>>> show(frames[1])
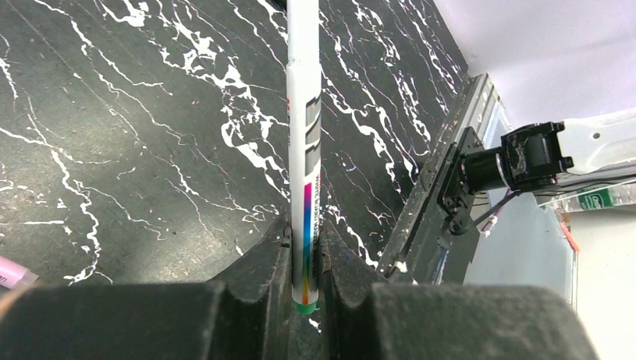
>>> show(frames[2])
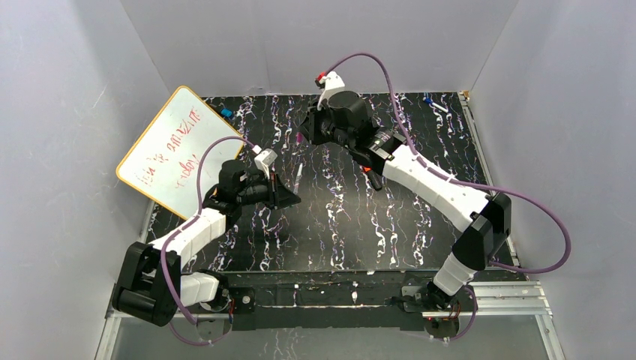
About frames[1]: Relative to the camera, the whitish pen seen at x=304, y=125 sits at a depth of 10cm.
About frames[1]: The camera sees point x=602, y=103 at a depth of 65cm.
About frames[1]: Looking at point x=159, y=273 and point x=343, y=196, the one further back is point x=343, y=196.
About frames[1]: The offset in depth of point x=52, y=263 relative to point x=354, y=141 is -20cm.
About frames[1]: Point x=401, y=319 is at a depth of 3cm.
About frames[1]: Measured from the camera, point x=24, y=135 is 19cm away.
